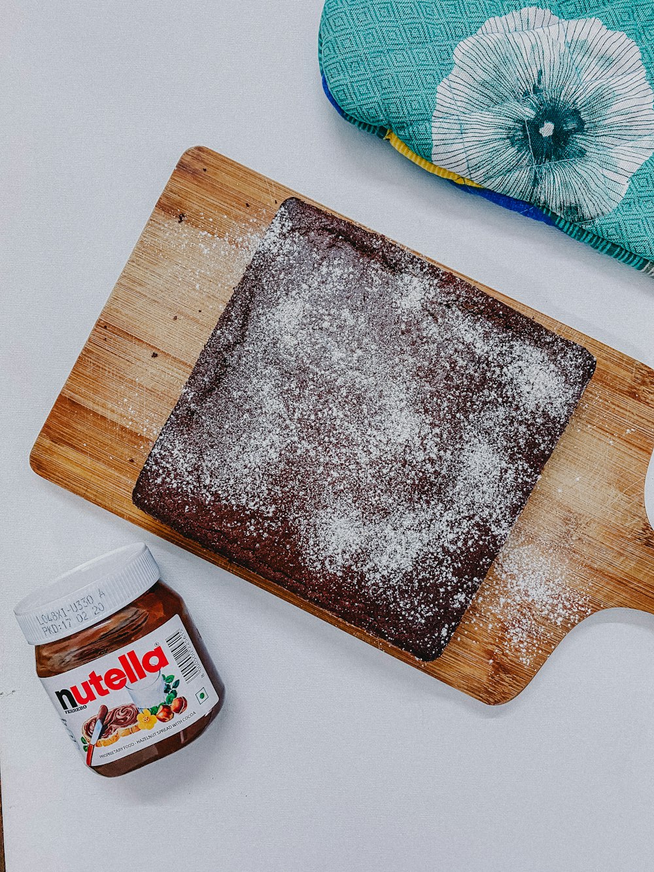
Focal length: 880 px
(1) Distance from the nutella jar at (120, 660) to the white plastic jar lid at (87, 594)? Round it. Don't use digits.
Solution: Four centimetres
(2) How far does the camera sit from the square chocolate cake at (363, 429)? Round it. Don't use digits.
Solution: Forty-four centimetres
(3) Estimate the distance between the camera and the spot at pixel (425, 696). Round it. Don't use digits.
Solution: Fifty centimetres
(4) Which of the white plastic jar lid and the spot at pixel (110, 211) is at the front, depth-wise?
Solution: The white plastic jar lid
(5) What's the as-the-crow-flies distance from the square chocolate cake at (363, 429) to the nutella label at (133, 695)? Round it. Don't use digits.
Solution: Seventeen centimetres
